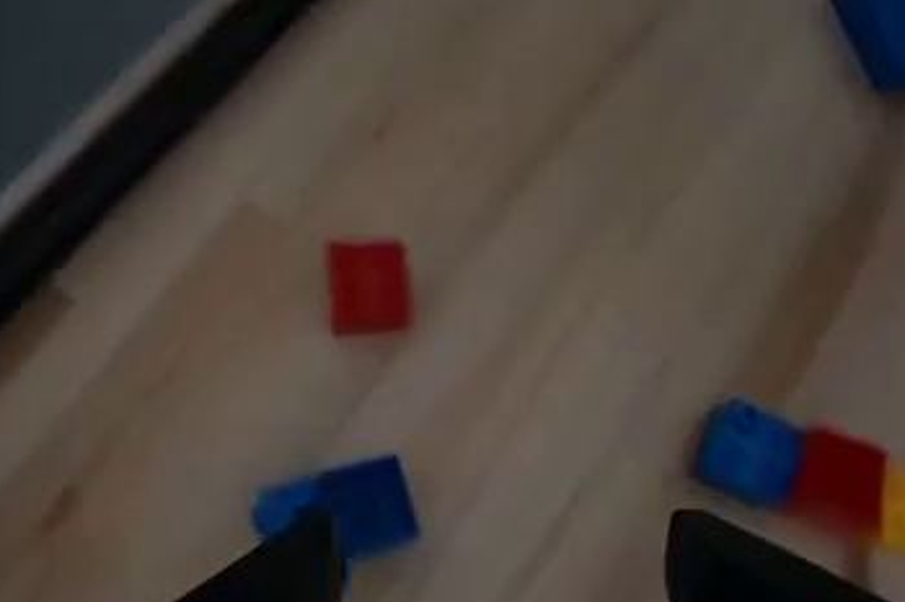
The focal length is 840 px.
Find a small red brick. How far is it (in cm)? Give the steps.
Position in the image: (368, 262)
Endpoints: (367, 244), (372, 332)
Apparent size = √((372 - 367)² + (332 - 244)²) = 88 px
Real size ≈ 3.5 cm
Distance from the camera = focal length × real size / apparent size = 840 × 3.5 / 88 = 33.4 cm
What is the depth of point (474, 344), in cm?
34.5
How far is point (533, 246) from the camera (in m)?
0.361
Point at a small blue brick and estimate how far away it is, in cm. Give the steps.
Position in the image: (748, 458)
Endpoints: (704, 433), (794, 473)
Apparent size = √((794 - 704)² + (473 - 433)²) = 98 px
Real size ≈ 3.7 cm
Distance from the camera = focal length × real size / apparent size = 840 × 3.7 / 98 = 31.7 cm
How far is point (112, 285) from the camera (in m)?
0.337
